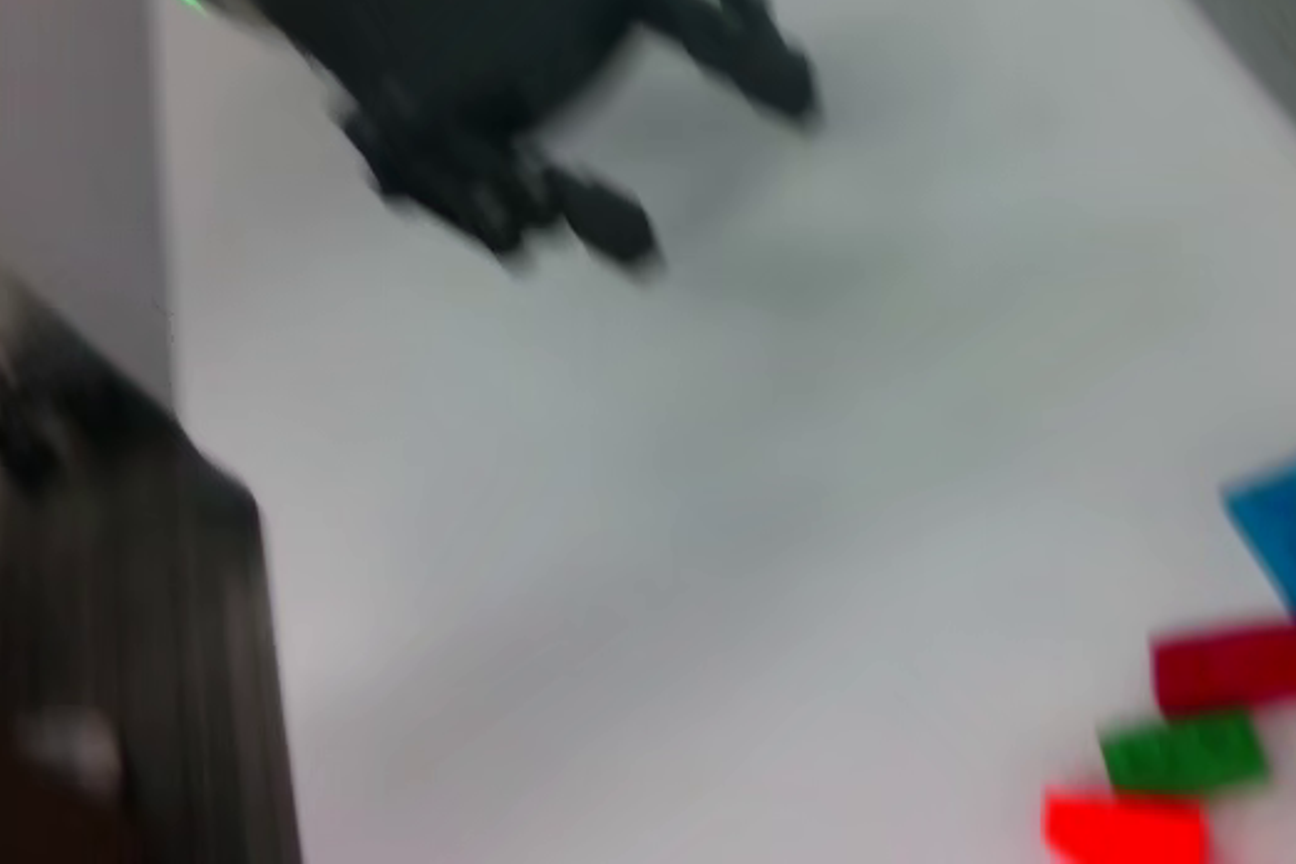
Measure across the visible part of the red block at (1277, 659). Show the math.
Real size ≈ 1.6 cm
Edge pixels: (1276, 624), (1279, 701)
Apparent size = √((1279 − 1276)² + (701 − 624)²) = 77 px
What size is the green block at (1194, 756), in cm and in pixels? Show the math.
Real size ≈ 3.1 cm
Edge pixels: (1107, 770), (1259, 747)
Apparent size = √((1259 − 1107)² + (770 − 747)²) = 154 px
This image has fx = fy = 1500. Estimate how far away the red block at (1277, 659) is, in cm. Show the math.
Distance = focal length × real size ÷ apparent size = 1500 × 1.6 ÷ 77 = 31.2 cm
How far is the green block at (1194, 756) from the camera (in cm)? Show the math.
Distance = focal length × real size ÷ apparent size = 1500 × 3.1 ÷ 154 = 30.2 cm
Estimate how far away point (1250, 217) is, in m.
0.402
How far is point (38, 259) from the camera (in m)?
0.919
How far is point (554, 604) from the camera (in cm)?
39.8
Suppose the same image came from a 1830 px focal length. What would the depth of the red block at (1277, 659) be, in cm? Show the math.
Distance = focal length × real size ÷ apparent size = 1830 × 1.6 ÷ 77 = 38.0 cm
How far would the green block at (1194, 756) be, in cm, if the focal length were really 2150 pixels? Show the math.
Distance = focal length × real size ÷ apparent size = 2150 × 3.1 ÷ 154 = 43.3 cm
